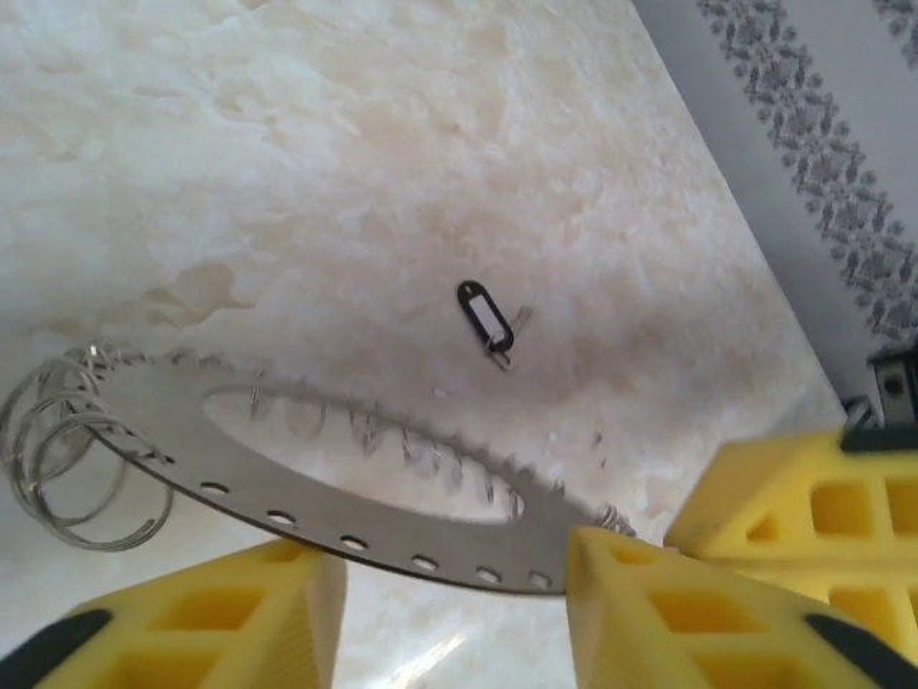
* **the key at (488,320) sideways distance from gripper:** Right by 2 cm.
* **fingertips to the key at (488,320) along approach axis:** 24 cm.
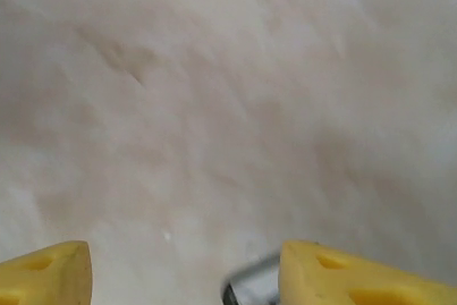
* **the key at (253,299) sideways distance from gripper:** Right by 4 cm.
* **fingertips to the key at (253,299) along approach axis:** 10 cm.
